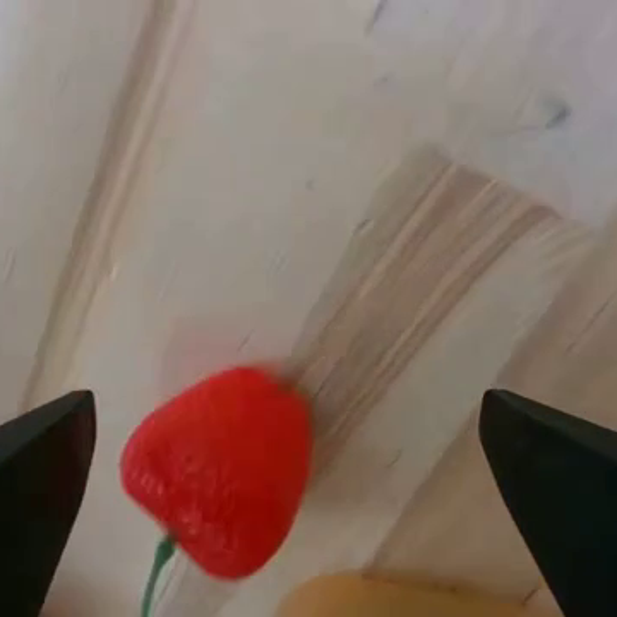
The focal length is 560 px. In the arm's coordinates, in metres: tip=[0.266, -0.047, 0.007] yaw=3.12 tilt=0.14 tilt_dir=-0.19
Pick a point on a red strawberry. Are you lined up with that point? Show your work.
Red strawberry: at (220, 448)
Going straight down, the gripper lands at: (297, 362)
Gap right in the image ≈ -0.015 m
Gap up in the image ≈ -0.008 m
Image right, in the arm's axes = (cos(yaw), sin(yaw)) = (cos(3.12), sin(3.12)) = (-1.000, 0.022)
Image up, in the arm's axes = (-sin(yaw), cos(yaw)) = (-0.022, -1.000)
Move = gap right * image right + gap up * image up = -0.015 * (-1.000, 0.022) + (-0.008) * (-0.022, -1.000) = (0.015, 0.008) m
New position = tip + move = (0.266, -0.047) + (0.015, 0.008) = (0.281, -0.039) m
Length of the move = sqrt(0.015^2 + 0.008^2) = 0.017 m
Lined up (within 0.02 m)? 0.017 < 0.02, so yes
